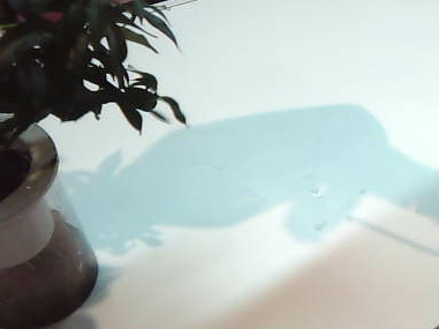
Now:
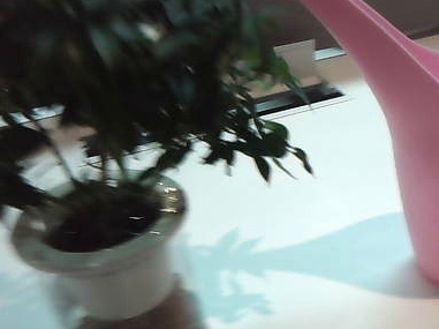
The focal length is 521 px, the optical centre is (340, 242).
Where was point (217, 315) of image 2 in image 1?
[104, 248]
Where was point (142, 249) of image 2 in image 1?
[16, 210]
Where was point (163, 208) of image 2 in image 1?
[33, 160]
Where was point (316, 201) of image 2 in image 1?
[201, 118]
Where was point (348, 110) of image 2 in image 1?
[233, 6]
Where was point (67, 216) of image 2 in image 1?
out of view
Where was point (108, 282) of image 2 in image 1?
out of view
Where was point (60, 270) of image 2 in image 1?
out of view
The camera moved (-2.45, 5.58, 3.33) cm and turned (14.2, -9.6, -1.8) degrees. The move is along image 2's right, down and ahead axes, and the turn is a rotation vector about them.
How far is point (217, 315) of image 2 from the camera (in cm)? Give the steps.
In image 1: (104, 248)
Lens distortion: small
With the camera's turn undone = (104, 248) rotated by (-14.2, 9.6, 1.8) degrees = (195, 370)
Parallax in y = 370 - 315 = 55 px
Pixels from centre = 370 - 242 = 128 px
Depth = (focal length · move down - pixels from centre · move ahead) / parallax = (521 · 5.58 - 128 · 3.33) / 55 = (2907.18 - 426.24) / 55 = 2480.94 / 55 = 45.1 cm
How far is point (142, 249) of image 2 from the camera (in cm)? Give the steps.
In image 1: (16, 210)
Lens distortion: small
With the camera's turn undone = (16, 210) rotated by (-14.2, 9.6, 1.8) degrees = (123, 330)
Parallax in y = 330 - 249 = 81 px
Pixels from centre = 330 - 242 = 88 px
Depth = (focal length · move down - pixels from centre · move ahead) / parallax = (521 · 5.58 - 88 · 3.33) / 81 = (2907.18 - 293.04) / 81 = 2614.14 / 81 = 32.3 cm
